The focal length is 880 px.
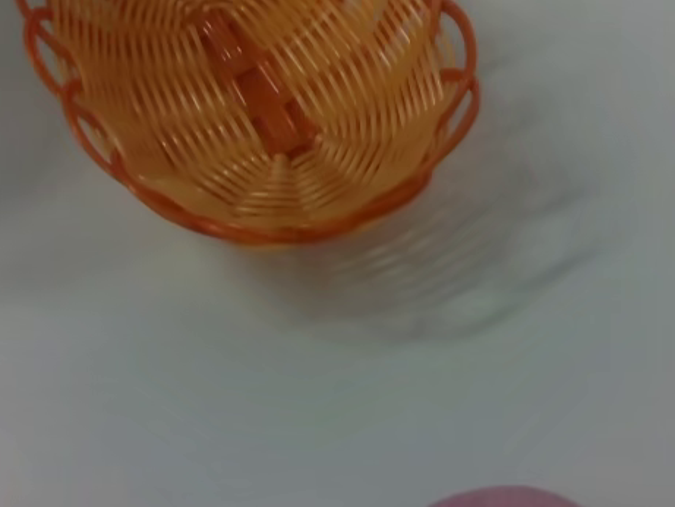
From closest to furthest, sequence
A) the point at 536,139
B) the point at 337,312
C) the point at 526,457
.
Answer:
1. the point at 526,457
2. the point at 337,312
3. the point at 536,139

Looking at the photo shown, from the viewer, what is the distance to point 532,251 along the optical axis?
0.269 m

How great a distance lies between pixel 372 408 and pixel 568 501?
0.057m

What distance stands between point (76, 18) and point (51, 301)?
0.314 feet

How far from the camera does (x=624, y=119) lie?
0.962 feet

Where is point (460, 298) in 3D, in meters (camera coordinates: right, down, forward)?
(0.036, 0.013, 0.262)

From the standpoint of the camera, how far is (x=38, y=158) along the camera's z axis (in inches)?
11.84

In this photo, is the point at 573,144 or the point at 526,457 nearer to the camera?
the point at 526,457

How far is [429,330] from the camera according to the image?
0.257 m

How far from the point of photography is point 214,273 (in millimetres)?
272

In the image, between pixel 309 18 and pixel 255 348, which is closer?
pixel 255 348

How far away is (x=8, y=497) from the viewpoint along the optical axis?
0.782ft

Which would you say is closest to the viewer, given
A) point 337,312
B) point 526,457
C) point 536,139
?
point 526,457

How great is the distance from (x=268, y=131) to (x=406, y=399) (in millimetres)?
102

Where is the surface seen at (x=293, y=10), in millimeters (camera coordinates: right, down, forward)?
(-15, -85, 313)

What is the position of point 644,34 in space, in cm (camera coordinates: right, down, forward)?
(10.7, -7.6, 31.3)

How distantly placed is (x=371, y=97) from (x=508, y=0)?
77mm

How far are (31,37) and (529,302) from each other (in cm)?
16.7

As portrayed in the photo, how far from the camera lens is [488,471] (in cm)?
23.4

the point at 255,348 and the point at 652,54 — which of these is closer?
the point at 255,348

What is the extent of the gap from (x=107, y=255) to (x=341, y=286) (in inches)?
2.95

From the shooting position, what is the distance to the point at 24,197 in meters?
0.292

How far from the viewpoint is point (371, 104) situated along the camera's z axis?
0.285m
